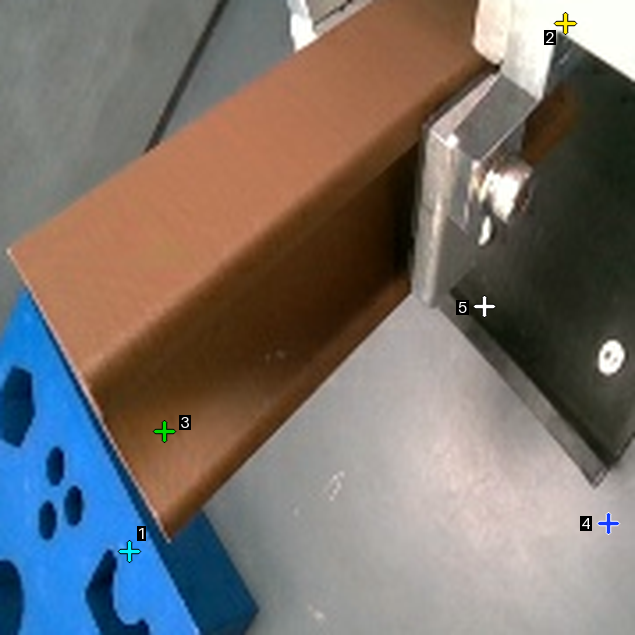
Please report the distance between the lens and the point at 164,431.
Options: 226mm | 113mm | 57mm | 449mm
113mm
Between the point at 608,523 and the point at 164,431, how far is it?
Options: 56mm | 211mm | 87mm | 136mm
211mm
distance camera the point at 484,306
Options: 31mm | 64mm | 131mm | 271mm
271mm
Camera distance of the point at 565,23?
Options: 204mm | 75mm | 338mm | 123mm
75mm
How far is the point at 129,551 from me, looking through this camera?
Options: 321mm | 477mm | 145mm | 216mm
321mm
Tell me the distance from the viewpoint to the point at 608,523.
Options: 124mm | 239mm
239mm
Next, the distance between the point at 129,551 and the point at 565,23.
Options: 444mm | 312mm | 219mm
312mm
